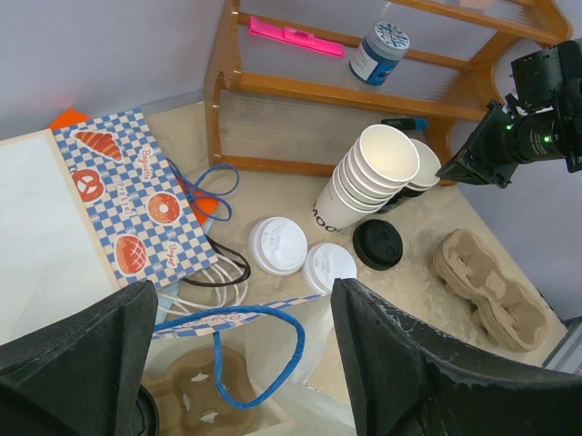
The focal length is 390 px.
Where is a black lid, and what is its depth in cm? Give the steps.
Position in the image: (376, 240)
Endpoints: (377, 220), (377, 270)
Span in the image = 270 - 220 = 50 px
Actual span ≈ 8.5 cm
Depth = focal length × actual span / span in the image = 390 × 8.5 / 50 = 66.3 cm
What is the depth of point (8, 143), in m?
0.524
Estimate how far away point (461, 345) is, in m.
0.085
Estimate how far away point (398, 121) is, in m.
0.805
